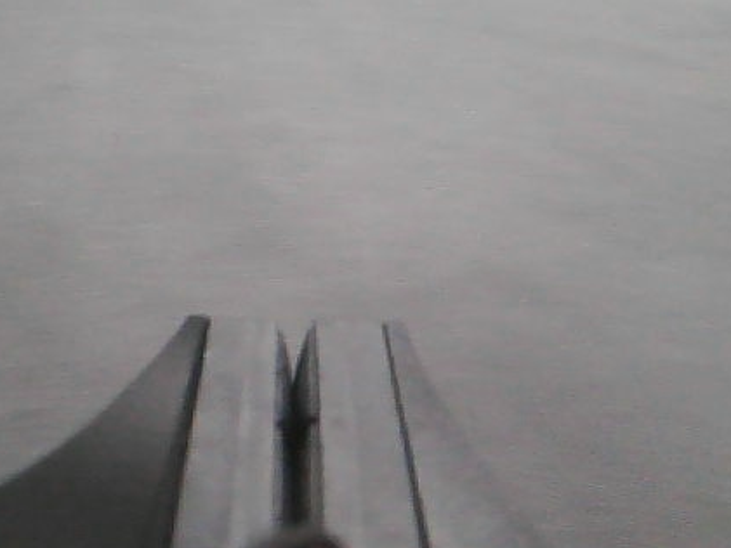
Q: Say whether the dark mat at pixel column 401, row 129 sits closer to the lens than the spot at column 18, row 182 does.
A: no
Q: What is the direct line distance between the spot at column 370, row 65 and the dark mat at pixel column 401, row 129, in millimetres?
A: About 114mm, straight-line.
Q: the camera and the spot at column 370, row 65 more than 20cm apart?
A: yes
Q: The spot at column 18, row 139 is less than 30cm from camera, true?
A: no
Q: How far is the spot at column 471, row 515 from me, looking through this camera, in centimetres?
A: 8.4cm.
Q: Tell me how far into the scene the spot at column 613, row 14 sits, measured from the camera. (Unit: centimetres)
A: Maybe 84.2cm.
